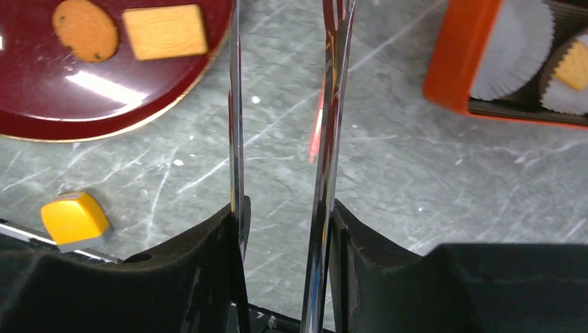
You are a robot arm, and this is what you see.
If the gripper were to line up with the plate seen at (72, 100), would it shift left or right? Answer in a sentence.
Answer: The plate seen at (72, 100) is positioned to the gripper's left.
